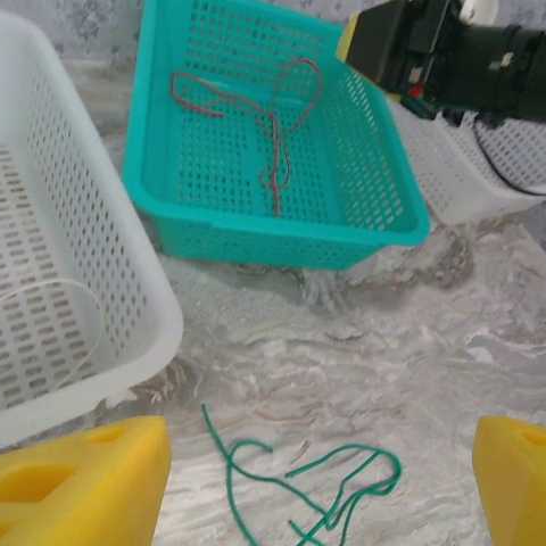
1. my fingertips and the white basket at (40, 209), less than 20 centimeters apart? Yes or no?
no
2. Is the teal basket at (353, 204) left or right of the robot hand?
Right.
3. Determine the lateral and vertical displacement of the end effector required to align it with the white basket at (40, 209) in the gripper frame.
Shift 24.7 centimeters left and 4.6 centimeters down.
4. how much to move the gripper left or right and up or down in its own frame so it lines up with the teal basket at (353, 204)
Move 3.7 centimeters right and 7.5 centimeters down.
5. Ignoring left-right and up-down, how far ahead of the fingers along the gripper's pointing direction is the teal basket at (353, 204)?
Around 42.0 centimeters to go.
